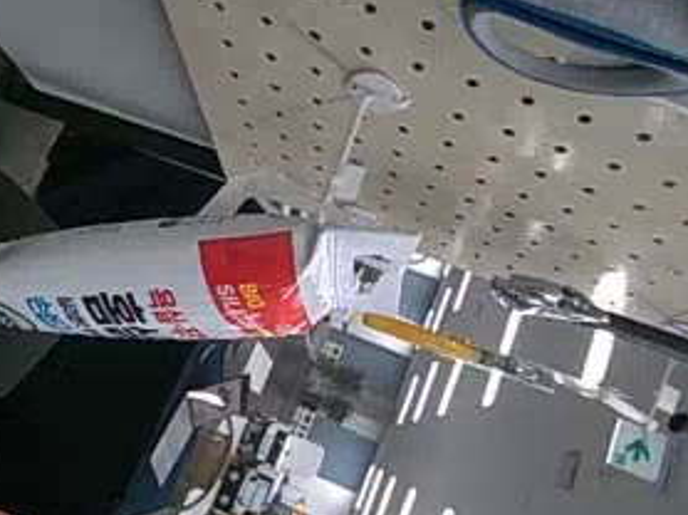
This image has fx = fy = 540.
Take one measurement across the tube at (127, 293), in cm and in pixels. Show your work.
Real span ≈ 2.2 cm
Edges: (127, 224), (127, 337)
Span in pixels = 337 - 224 = 113 px
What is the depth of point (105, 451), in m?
1.456
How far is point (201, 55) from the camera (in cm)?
34.7
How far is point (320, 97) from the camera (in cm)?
33.9
